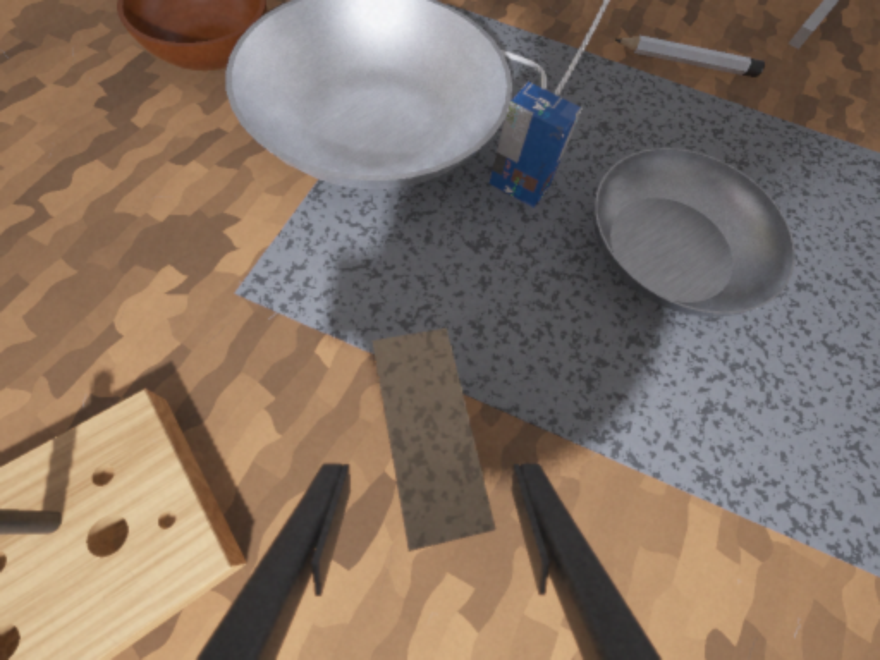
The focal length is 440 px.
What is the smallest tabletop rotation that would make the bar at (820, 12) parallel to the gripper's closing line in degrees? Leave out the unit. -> 49
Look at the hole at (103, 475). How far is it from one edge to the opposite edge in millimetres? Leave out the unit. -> 8
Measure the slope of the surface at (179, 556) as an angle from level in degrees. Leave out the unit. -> 0
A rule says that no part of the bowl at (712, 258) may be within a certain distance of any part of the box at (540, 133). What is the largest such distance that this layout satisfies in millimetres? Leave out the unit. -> 25
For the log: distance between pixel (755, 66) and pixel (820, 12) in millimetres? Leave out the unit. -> 93
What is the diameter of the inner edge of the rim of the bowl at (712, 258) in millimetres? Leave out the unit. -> 99
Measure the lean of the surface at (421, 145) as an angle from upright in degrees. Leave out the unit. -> 89
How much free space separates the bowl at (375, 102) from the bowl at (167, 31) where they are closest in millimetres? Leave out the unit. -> 16
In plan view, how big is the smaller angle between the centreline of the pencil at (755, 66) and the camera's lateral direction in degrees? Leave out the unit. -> 11
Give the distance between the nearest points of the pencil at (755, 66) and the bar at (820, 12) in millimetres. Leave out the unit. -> 54
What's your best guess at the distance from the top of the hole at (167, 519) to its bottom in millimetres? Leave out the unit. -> 5
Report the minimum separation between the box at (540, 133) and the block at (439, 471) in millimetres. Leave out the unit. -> 115
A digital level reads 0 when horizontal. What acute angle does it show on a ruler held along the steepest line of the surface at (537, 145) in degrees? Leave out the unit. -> 90
